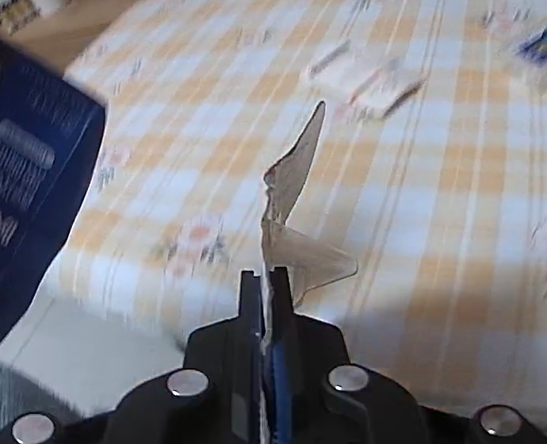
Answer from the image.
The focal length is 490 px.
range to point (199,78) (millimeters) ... 558
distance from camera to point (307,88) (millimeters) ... 473
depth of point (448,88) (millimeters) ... 405
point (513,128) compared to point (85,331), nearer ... point (513,128)
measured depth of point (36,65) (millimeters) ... 191
